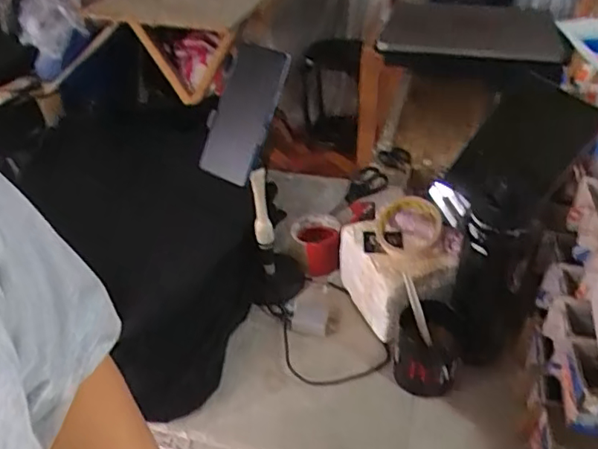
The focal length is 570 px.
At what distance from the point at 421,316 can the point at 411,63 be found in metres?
1.112

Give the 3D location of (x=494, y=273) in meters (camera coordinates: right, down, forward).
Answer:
(0.235, 0.059, 0.680)

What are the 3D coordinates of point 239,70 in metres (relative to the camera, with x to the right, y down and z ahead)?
(-0.072, -0.188, 0.691)

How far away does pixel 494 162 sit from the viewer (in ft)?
3.057

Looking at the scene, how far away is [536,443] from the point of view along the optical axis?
0.653 metres

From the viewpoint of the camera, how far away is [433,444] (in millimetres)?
661

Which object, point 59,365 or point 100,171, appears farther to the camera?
point 100,171

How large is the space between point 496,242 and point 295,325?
325mm

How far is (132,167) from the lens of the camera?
1345 mm

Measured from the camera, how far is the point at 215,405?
0.722m

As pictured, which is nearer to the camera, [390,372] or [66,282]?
[66,282]

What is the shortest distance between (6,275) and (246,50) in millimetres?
478

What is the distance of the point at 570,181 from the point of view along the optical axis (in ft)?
2.368

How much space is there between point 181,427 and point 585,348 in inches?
18.63

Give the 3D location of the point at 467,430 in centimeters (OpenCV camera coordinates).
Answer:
(19.9, 24.3, 66.9)

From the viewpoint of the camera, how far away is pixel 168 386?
2.370 feet

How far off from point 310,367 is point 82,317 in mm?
496

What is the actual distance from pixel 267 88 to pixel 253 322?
13.65 inches

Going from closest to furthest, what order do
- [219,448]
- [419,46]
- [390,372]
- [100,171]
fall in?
[219,448]
[390,372]
[100,171]
[419,46]

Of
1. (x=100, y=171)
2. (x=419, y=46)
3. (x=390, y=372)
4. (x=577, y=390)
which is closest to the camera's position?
(x=577, y=390)

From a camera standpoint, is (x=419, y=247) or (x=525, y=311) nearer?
(x=525, y=311)

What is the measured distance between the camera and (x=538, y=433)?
64.2cm

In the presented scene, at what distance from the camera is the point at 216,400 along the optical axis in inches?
28.77
